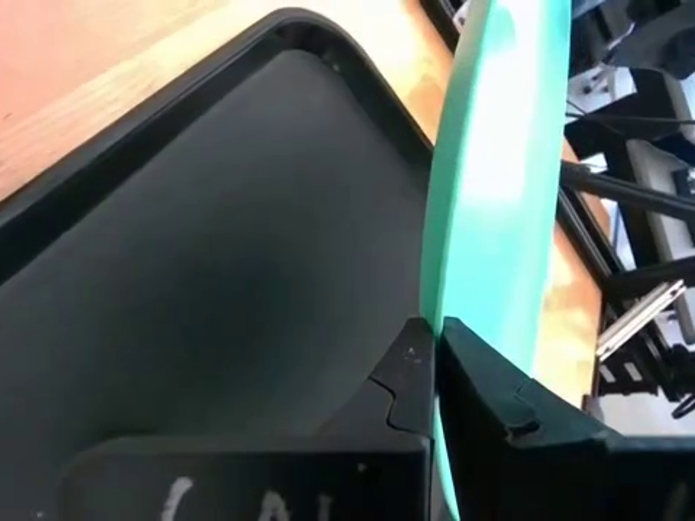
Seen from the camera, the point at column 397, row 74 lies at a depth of 43.1 centimetres.
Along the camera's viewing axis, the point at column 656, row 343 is 74.0 centimetres out.
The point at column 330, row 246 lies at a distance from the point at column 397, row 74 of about 20.2 centimetres.
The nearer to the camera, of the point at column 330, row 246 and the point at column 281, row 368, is the point at column 281, row 368.
